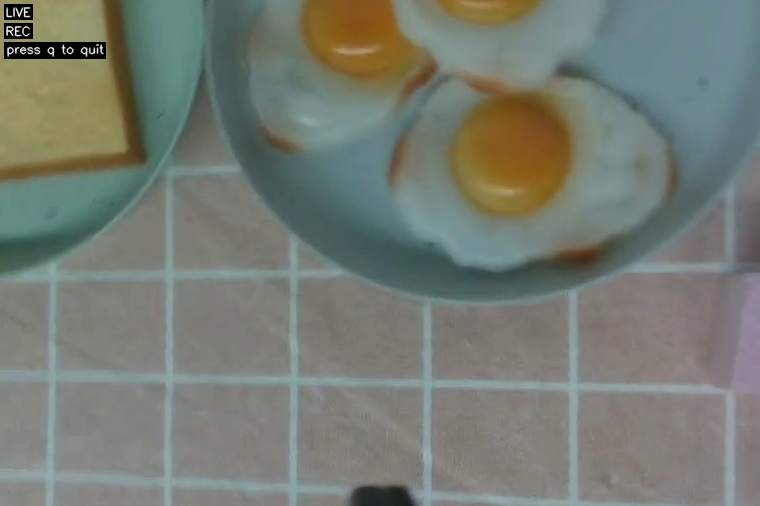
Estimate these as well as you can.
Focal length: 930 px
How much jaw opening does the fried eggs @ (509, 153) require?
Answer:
approx. 5.6 cm
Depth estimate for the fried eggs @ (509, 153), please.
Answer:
approx. 31.0 cm
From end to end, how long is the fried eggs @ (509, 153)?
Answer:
approx. 8.9 cm
